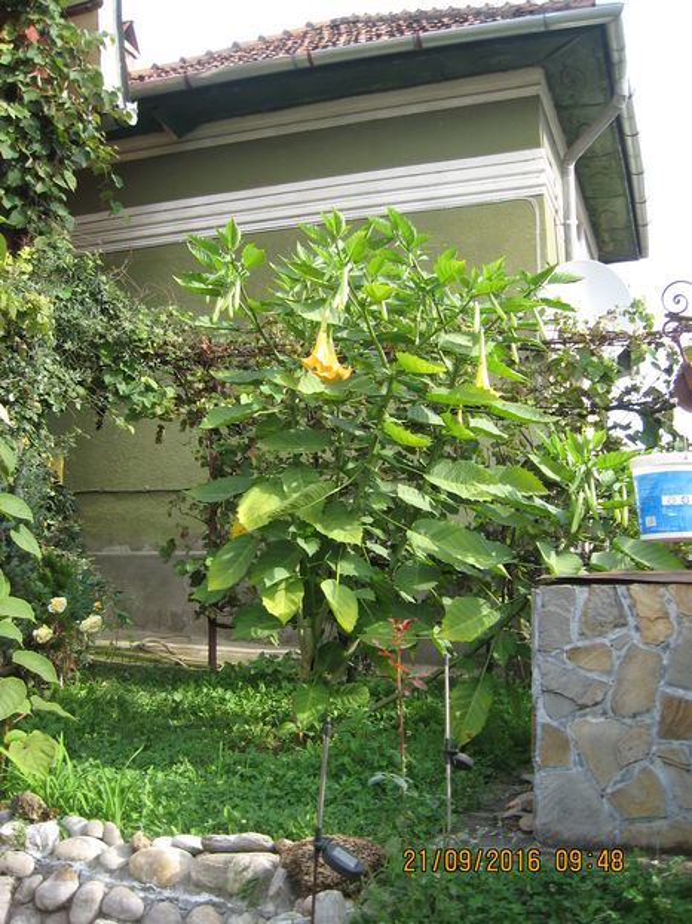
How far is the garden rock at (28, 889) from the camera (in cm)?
327.0
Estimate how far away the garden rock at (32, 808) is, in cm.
351.6
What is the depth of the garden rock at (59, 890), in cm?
319.7
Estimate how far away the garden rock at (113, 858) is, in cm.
323.2
